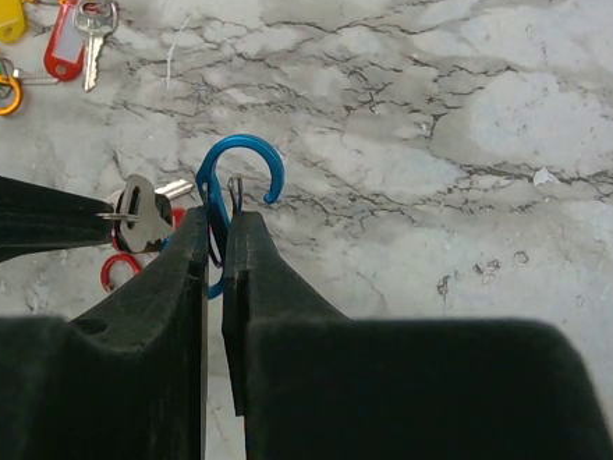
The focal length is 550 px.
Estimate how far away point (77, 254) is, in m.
0.300
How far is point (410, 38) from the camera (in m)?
0.268
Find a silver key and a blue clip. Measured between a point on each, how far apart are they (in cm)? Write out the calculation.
Silver key: pixel (96, 20), depth ~ 31.3 cm
Blue clip: pixel (208, 183), depth ~ 14.7 cm
Gap in the image plane ~ 11.3 cm
Depth gap = 31.3 - 14.7 = 16.6 cm
Straight-line distance = sqrt(gap in the image plane**2 + depth gap**2) = sqrt(11.3**2 + 16.6**2) = 20.1 cm
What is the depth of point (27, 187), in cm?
15.1
